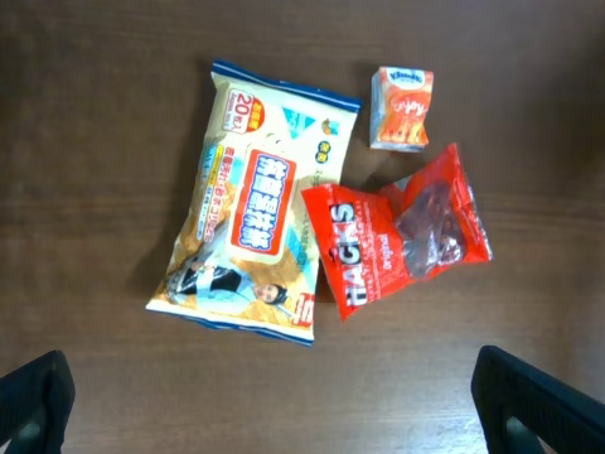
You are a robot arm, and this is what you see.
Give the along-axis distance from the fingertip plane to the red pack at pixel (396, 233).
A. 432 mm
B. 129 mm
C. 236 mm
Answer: C
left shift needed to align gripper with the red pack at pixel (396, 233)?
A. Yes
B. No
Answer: B
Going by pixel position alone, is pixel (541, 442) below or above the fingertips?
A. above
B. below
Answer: B
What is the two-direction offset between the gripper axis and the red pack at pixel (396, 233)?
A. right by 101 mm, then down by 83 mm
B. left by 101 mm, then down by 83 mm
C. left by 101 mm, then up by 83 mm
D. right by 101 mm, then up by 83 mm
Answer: A
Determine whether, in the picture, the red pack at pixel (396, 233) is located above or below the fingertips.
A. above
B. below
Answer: A
